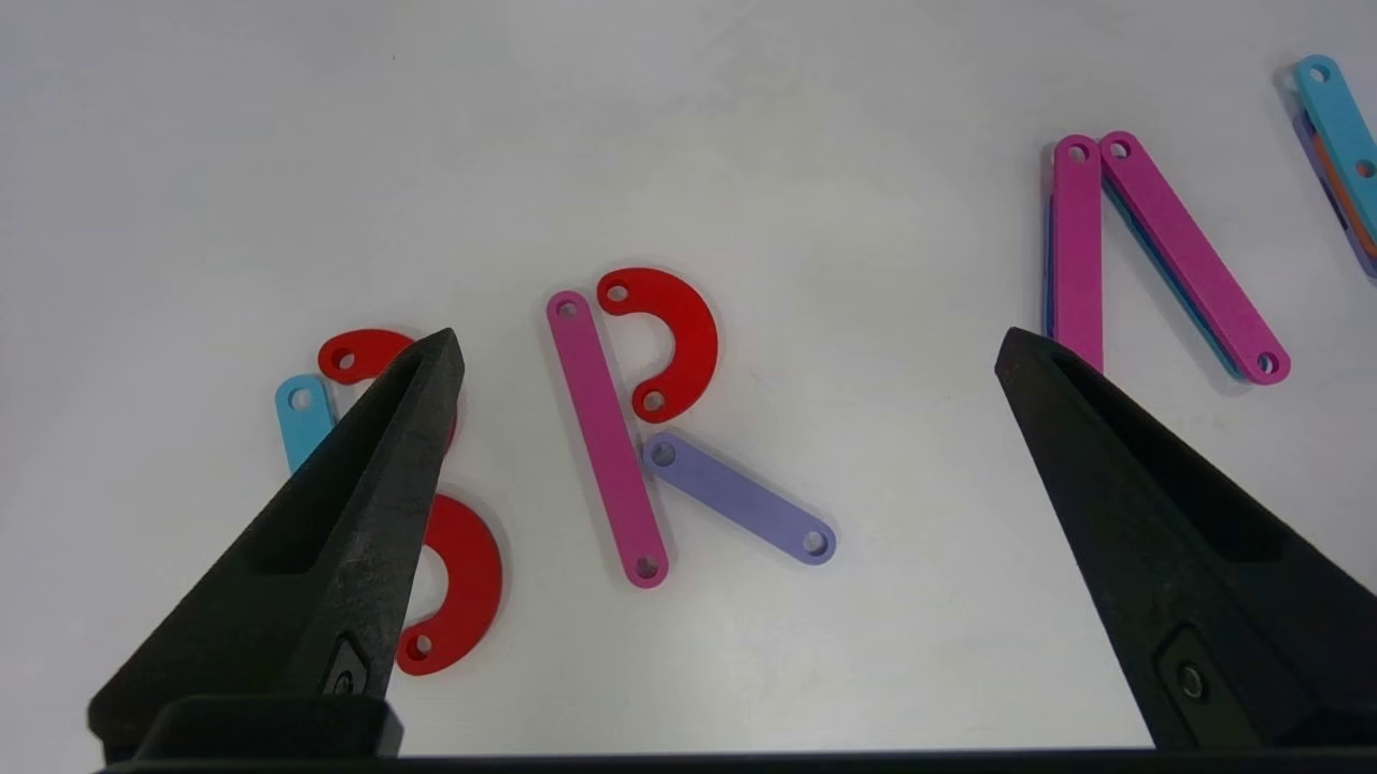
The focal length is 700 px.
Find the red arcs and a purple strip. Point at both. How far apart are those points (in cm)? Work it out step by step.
Red arcs: at (695, 338), depth ≈ 29.9 cm
Purple strip: at (742, 501), depth ≈ 28.5 cm
Gap across the image ≈ 7.0 cm
Depth gap = 29.9 - 28.5 = 1.4 cm
Distance = √(gap across the image² + depth gap²) = √(7.0² + 1.4²) = 7.1 cm
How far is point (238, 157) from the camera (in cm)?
32.3
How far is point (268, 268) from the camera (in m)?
0.31
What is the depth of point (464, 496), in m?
0.29
